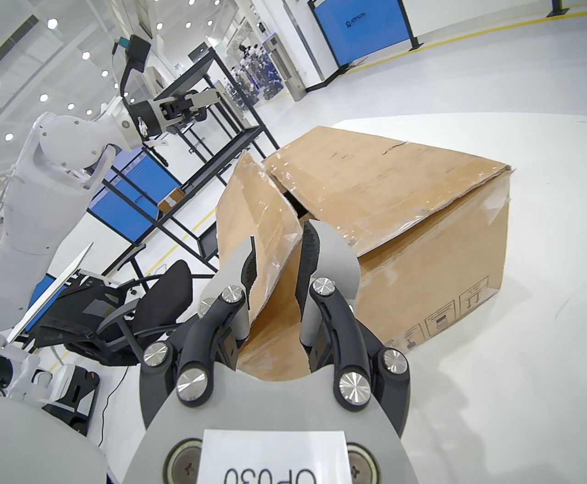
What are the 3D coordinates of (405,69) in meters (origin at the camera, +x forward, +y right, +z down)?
(2.210, 1.425, -1.863)

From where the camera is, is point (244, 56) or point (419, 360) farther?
point (244, 56)

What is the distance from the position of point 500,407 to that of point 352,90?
3.44 metres

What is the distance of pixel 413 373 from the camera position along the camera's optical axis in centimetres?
21.6

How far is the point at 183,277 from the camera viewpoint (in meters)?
1.21

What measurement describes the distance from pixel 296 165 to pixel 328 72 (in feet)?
14.29

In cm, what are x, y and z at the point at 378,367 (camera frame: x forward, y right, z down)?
(6.6, 3.2, 4.0)

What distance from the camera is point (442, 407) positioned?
187 mm

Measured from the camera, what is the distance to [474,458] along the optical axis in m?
0.15

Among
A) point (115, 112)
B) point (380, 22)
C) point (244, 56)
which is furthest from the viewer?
point (244, 56)

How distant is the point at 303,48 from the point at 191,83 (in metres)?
3.34

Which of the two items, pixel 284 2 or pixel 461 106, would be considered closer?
pixel 461 106

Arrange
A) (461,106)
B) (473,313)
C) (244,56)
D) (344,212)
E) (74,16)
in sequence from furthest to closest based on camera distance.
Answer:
(244,56) → (74,16) → (461,106) → (473,313) → (344,212)

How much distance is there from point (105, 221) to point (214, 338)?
428.4 cm

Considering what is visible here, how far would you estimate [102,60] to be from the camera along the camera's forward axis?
3.63 meters

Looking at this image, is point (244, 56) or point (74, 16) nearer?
point (74, 16)

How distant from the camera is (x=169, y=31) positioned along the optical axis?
4199 mm

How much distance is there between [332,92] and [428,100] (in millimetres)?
1965

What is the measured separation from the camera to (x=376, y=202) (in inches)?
6.25

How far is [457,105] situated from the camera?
1.37 meters

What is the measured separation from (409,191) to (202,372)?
0.16m

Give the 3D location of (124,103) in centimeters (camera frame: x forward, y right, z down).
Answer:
(33.7, -23.5, -21.5)

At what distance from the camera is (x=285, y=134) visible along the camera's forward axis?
3180 mm
